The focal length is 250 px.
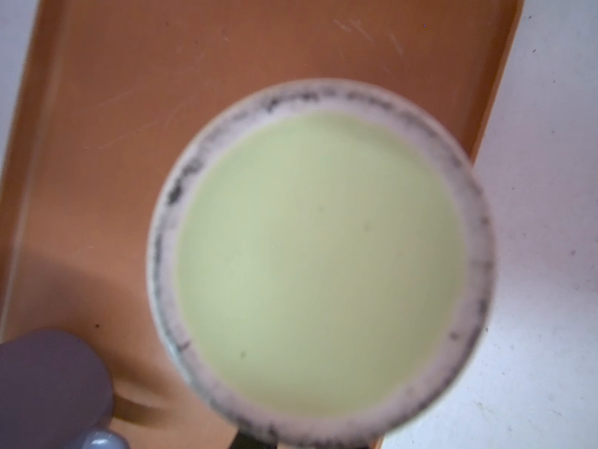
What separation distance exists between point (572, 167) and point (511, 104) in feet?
0.165

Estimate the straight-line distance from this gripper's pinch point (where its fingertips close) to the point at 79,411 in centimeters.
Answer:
14.4

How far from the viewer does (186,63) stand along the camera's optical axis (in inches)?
6.06

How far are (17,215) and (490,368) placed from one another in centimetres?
32.0

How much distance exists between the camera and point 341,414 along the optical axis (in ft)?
0.206

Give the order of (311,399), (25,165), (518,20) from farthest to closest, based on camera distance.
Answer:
(25,165) > (518,20) > (311,399)

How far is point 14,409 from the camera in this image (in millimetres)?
121

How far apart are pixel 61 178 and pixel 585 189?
12.83 inches

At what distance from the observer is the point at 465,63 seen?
0.487 feet

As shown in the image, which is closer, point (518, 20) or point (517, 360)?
point (518, 20)

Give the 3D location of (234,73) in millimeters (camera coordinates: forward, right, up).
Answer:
(153, -40, 87)

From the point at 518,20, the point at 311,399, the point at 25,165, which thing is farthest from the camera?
the point at 25,165

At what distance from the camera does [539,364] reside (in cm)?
15.9

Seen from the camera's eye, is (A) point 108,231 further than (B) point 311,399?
Yes

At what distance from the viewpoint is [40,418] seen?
4.99 inches

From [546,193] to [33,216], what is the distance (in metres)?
0.327

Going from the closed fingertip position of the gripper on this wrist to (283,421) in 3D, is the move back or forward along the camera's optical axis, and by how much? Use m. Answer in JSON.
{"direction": "back", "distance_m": 0.032}

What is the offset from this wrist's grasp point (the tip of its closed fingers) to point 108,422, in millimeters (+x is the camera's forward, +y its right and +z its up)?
(68, -123, -72)

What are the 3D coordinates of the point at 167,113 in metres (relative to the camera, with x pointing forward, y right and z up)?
(0.156, -0.083, 0.065)

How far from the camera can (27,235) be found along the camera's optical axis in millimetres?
164

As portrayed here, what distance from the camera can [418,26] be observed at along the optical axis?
14.8cm

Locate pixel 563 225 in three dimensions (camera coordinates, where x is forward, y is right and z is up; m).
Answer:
(0.154, 0.158, 0.000)

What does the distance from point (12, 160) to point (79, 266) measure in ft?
0.242

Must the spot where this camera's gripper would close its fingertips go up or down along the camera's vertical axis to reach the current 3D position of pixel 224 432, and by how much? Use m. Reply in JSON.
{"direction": "down", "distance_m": 0.079}

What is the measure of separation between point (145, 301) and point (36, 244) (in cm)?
8.3

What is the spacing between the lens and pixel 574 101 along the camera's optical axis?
151 millimetres
